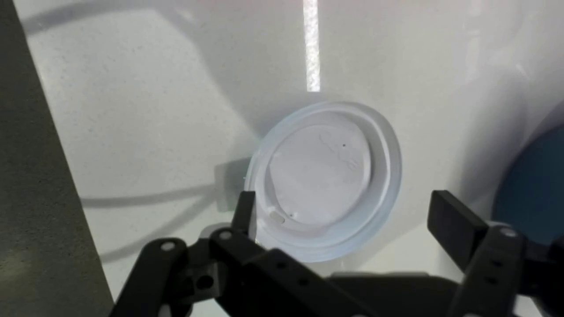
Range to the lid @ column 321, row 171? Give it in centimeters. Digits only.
19.4
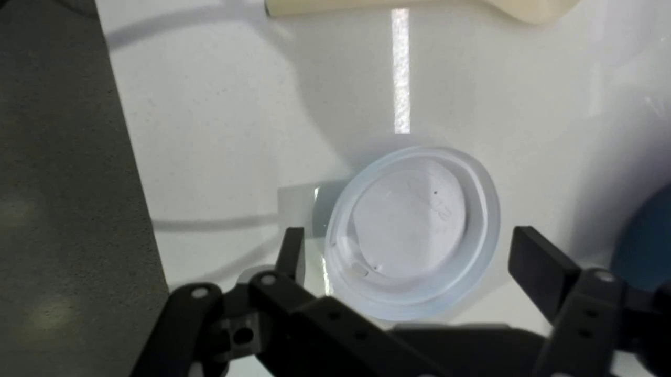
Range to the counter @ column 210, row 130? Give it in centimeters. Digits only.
17.2
